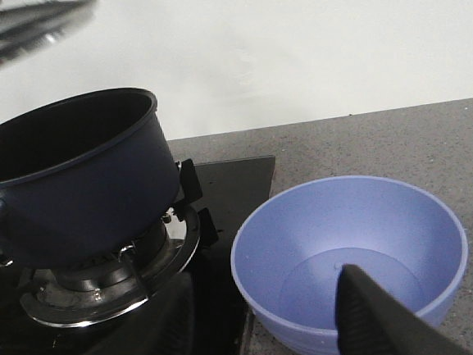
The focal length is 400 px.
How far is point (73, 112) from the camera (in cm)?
40.4
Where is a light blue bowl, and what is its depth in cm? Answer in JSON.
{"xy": [361, 238], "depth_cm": 33.7}
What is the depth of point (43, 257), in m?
0.298
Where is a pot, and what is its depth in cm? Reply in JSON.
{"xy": [83, 188], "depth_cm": 27.9}
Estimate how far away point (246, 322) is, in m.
0.310
